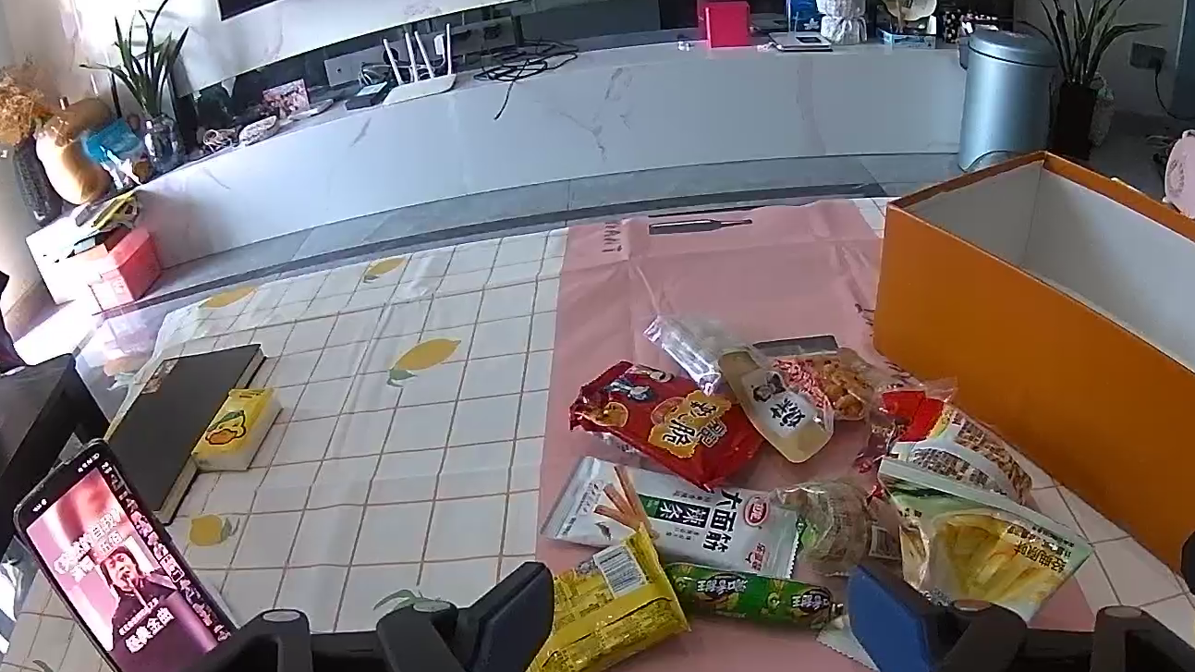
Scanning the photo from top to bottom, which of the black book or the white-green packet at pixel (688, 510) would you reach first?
the black book
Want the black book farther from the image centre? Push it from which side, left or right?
right
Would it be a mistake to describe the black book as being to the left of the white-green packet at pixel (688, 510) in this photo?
no
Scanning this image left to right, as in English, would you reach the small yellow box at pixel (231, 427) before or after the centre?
before
